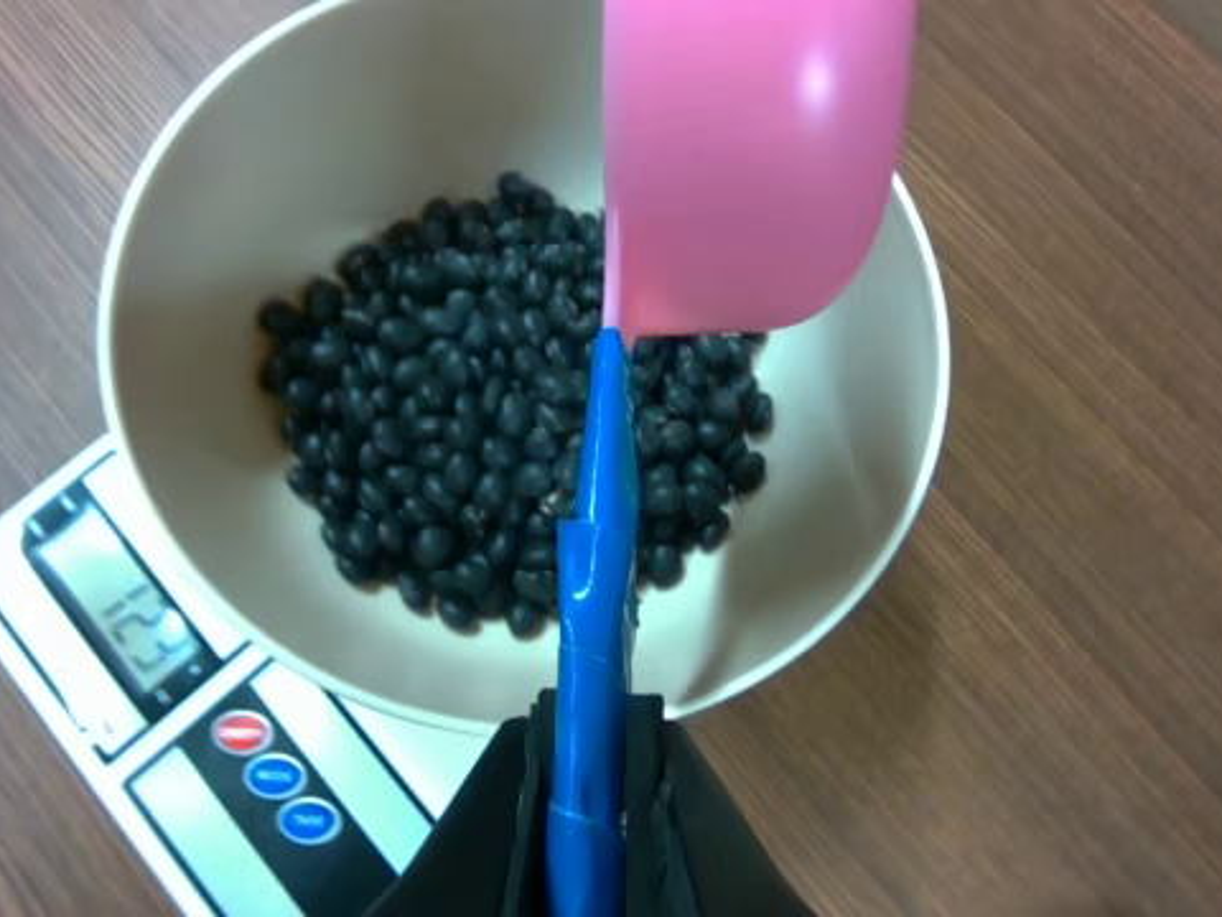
1. If this picture were rotated 180 degrees, would the display located at (123, 602) end up to the left or right of the pink scoop located at (754, 85)?
right
2. If the display located at (123, 602) were pushed sideways toward the image's middle, would it go right or left?
right
3. To push the white bowl located at (388, 100) off the nearer of the photo's left and right edges, which side of it do I poke, left or right?
right
4. To focus on the pink scoop located at (754, 85) instead of the display located at (123, 602), should a photographer set the lens farther or nearer?
nearer
